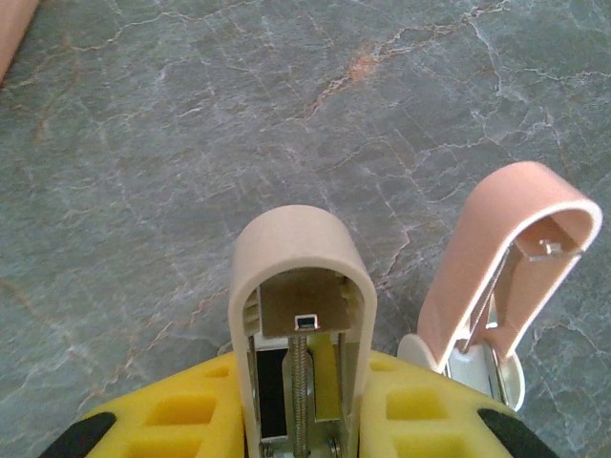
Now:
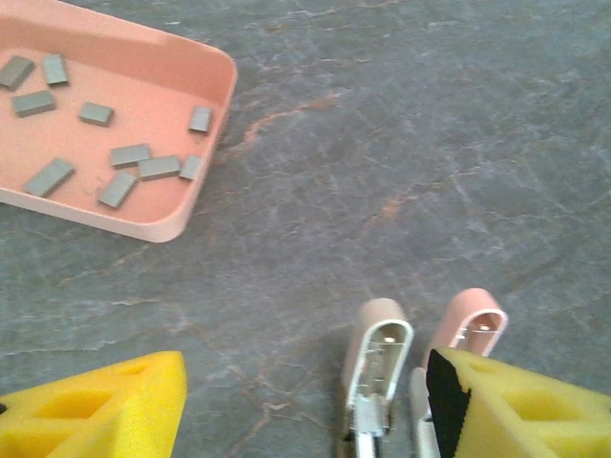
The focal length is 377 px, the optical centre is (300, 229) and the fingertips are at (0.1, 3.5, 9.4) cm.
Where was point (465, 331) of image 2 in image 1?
[510, 256]
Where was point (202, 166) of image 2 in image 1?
out of view
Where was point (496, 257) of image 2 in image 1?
[543, 139]
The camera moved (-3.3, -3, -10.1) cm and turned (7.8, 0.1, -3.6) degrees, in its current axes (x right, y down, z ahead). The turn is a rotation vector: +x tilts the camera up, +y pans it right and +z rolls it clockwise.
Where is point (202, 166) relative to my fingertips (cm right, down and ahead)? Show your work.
Match in image 1: out of view, so can't triangulate
Depth ≈ 21.2 cm
Right of the camera = (x - centre x) × depth / focal length = (202 - 300) × 21.2 / 377 = -5.5 cm
Down from the camera = (y - centre y) × depth / focal length = (166 - 229) × 21.2 / 377 = -3.5 cm
From the fingertips = (right, down, depth) - fingertips = (-5.5, -3.5, 21.2) - (0.1, 3.5, 9.4) = (-5.6, -7.0, 11.8) cm
Between the fingers? no
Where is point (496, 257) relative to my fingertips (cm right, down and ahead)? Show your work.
Match in image 1: (543, 139)
Lens distortion: small
With the camera's turn undone = (543, 139) rotated by (-7.8, -0.1, 3.6) degrees = (541, 207)
Parallax in y = 207 - 257 = -50 px
Pixels from centre = 207 - 229 = -22 px
Depth = (focal length × move down - pixels from centre × move ahead) / parallax = (377 × (-3) - (-22) × (-10.1)) / (-50) = (-1131 - 222.2) / (-50) = -1353.2 / (-50) = 27.1 cm
Right of the camera ≈ 14.3 cm
Down from the camera ≈ 2.0 cm
From the fingertips = (right, down, depth) - fingertips = (14.3, 2.0, 27.1) - (0.1, 3.5, 9.4) = (14.2, -1.5, 17.7) cm
Between the fingers? no
